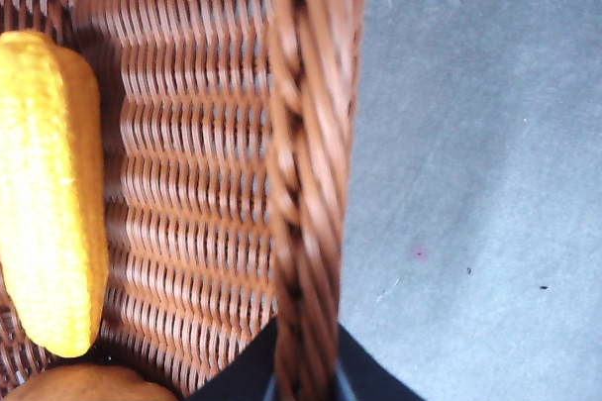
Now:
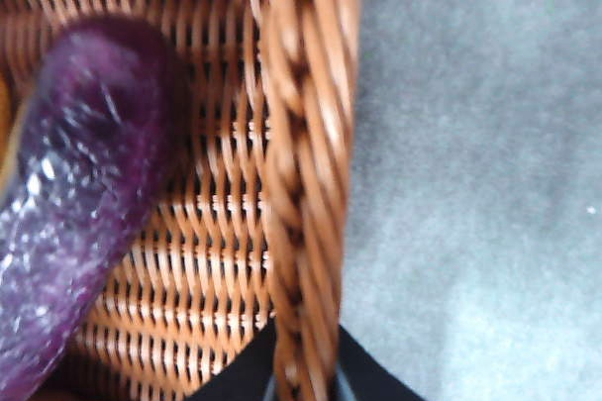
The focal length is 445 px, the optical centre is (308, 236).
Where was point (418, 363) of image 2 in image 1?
[447, 192]
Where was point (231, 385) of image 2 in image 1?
on the gripper
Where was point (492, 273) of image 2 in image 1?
[484, 147]
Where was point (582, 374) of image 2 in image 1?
[517, 196]
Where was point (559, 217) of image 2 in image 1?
[512, 123]
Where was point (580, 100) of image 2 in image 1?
[521, 77]
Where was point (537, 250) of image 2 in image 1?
[503, 136]
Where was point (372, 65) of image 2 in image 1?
[447, 51]
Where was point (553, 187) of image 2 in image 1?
[510, 110]
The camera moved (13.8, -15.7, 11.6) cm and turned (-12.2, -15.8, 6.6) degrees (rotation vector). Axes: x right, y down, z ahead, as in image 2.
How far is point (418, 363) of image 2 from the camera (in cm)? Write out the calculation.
In image 1: (447, 192)
Lens distortion: small
Corrected for the turn = (447, 192) rotated by (12.2, 15.8, -6.6) degrees = (598, 51)
Parallax in y = 51 - 363 = -312 px
Pixels from centre = 51 - 236 = -185 px
Depth = (focal length * move down - pixels from centre * move ahead) / parallax = (445 * (-15.7) - (-185) * 11.6) / (-312) = (-6986.5 - (-2146)) / (-312) = -4840.5 / (-312) = 15.5 cm
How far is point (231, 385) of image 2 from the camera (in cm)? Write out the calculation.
In image 1: it moves with the camera, so can't triangulate
Depth by eye: about 8.7 cm
